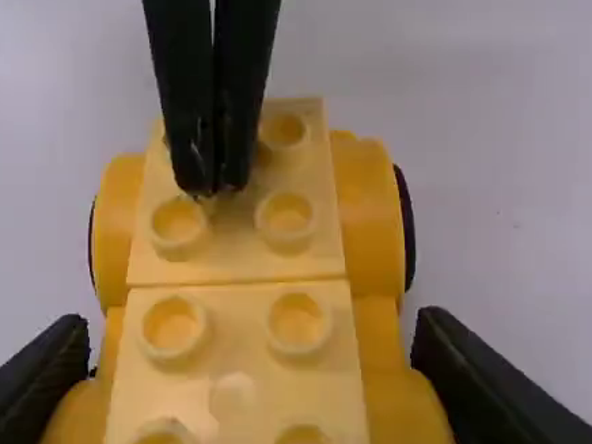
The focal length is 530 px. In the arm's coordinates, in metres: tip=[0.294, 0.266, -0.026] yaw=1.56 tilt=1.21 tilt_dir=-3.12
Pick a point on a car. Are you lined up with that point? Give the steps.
Car: at (232, 337)
Going straight down, the gripper lands at: (258, 342)
Error right in the picture ≈ -0.002 m
Error up in the picture ≈ -0.008 m
Picture right, in the arm's axes = (cos(yaw), sin(yaw)) = (cos(1.56), sin(1.56)) = (0.011, 1.000)
Picture up, in the arm's axes = (-sin(yaw), cos(yaw)) = (-1.000, 0.011)
Move = error right × picture right + error up × picture up = -0.002 × (0.011, 1.000) + (-0.008) × (-1.000, 0.011) = (0.008, -0.002) m
Target = tip + move = (0.294, 0.266) + (0.008, -0.002) = (0.302, 0.264) m
Length of the move = √(0.008² + (-0.002)²) = 0.008 m
Lined up (within 0.02 m)? 0.008 < 0.02, so yes
